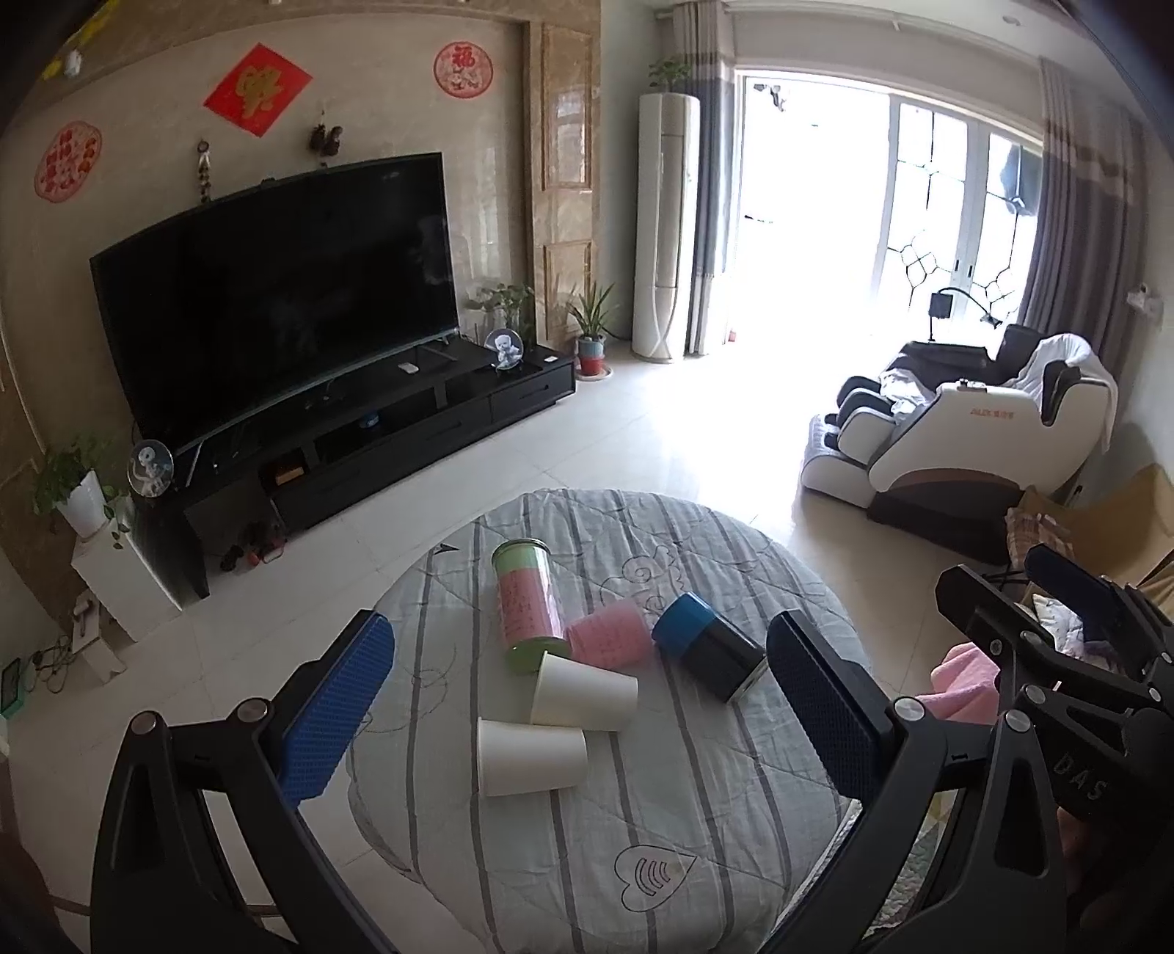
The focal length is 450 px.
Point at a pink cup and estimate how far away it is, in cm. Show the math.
Pixel: (613, 637)
Edge pixels: (571, 651), (647, 625)
Size in the image = √((647 - 571)² + (651 - 625)²) = 80 px
Physical size ≈ 7.4 cm
Distance from the camera = focal length · physical size / size in the image = 450 · 7.4 / 80 = 41.6 cm
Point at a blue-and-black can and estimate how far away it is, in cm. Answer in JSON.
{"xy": [719, 657], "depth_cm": 37.5}
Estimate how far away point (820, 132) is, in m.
1.853
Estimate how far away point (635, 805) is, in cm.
31.0
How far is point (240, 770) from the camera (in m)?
0.047
